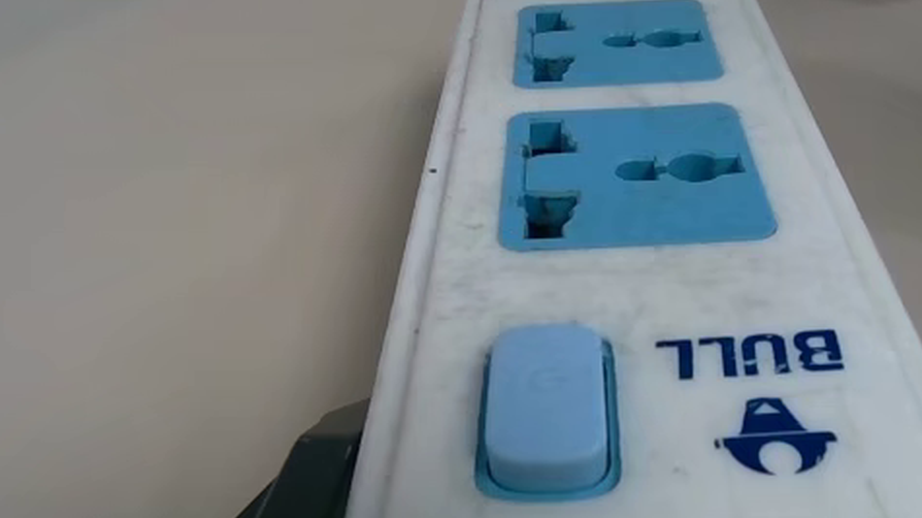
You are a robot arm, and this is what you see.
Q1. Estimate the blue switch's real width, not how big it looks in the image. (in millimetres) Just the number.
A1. 11

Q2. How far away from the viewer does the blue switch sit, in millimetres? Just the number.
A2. 67

